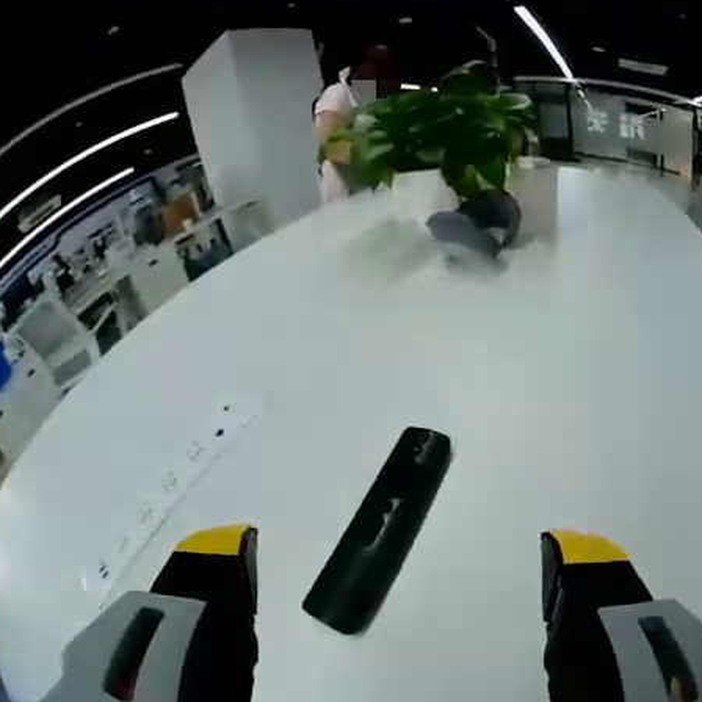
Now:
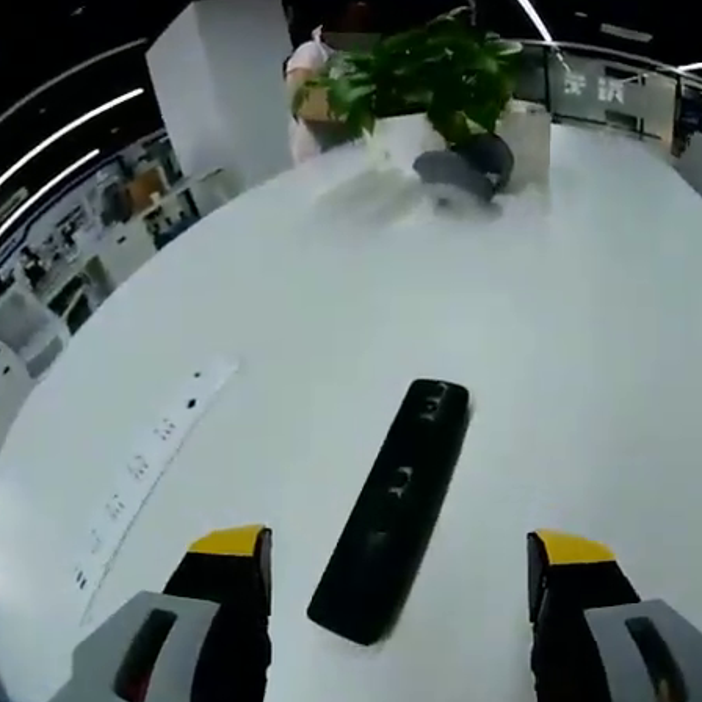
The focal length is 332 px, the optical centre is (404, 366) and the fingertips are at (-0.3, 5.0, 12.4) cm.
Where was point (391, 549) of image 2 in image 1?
[375, 561]
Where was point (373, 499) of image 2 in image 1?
[365, 520]
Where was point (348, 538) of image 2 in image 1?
[342, 548]
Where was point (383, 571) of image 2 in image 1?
[367, 577]
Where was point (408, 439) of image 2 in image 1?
[397, 476]
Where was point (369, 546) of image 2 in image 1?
[358, 556]
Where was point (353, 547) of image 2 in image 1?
[345, 556]
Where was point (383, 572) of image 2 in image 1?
[367, 579]
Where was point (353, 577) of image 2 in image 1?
[343, 580]
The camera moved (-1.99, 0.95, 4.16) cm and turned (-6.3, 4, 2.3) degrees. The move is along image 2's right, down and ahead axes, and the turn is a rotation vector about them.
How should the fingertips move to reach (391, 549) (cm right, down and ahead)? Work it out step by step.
Match in image 1: (375, 561)
Lens distortion: too large to triangulate
Depth by eye ≈ 14.1 cm
Right of the camera ≈ -0.6 cm
Down from the camera ≈ 8.7 cm
From the fingertips = (right, down, depth) - fingertips = (-0.6, 8.7, 14.1) - (-0.3, 5.0, 12.4) = (-0.3, 3.7, 1.7) cm
Is that point where the fingertips would close? no
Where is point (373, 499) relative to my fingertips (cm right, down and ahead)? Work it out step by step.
Match in image 1: (365, 520)
Lens distortion: too large to triangulate
Depth by eye ≈ 16.2 cm
Right of the camera ≈ -1.6 cm
Down from the camera ≈ 6.9 cm
From the fingertips = (right, down, depth) - fingertips = (-1.6, 6.9, 16.2) - (-0.3, 5.0, 12.4) = (-1.3, 1.9, 3.8) cm
Is that point where the fingertips would close? no
